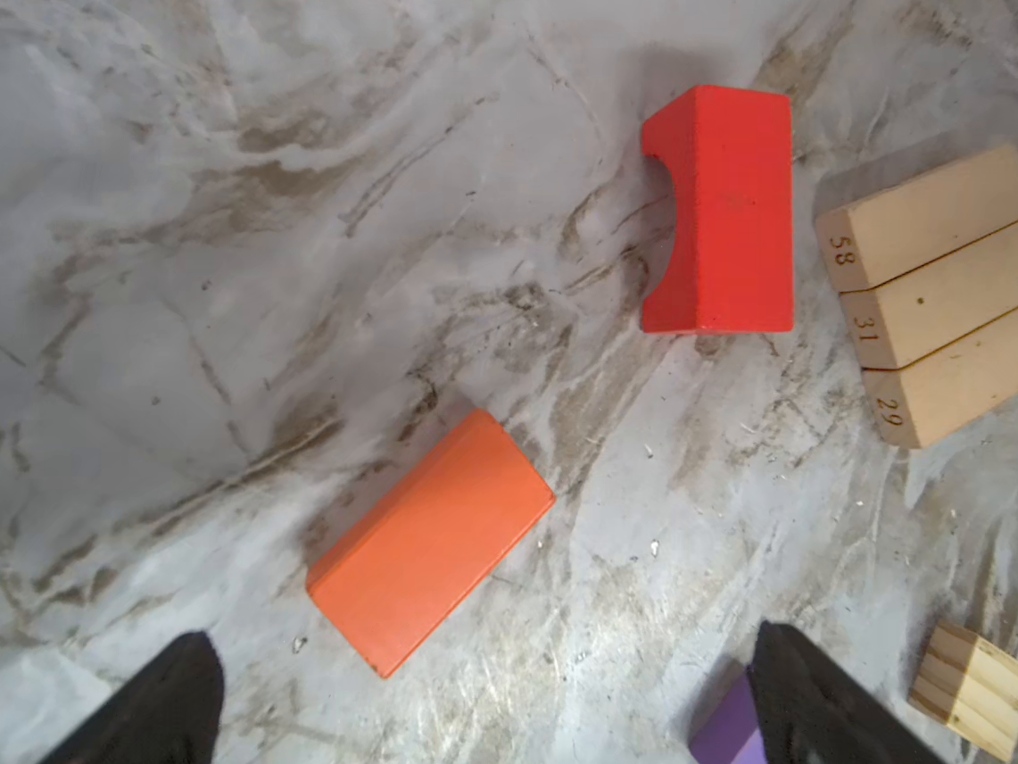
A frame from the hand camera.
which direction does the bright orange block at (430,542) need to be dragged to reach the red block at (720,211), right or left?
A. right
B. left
A

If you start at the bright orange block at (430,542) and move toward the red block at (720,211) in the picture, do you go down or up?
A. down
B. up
B

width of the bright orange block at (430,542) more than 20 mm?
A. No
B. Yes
B

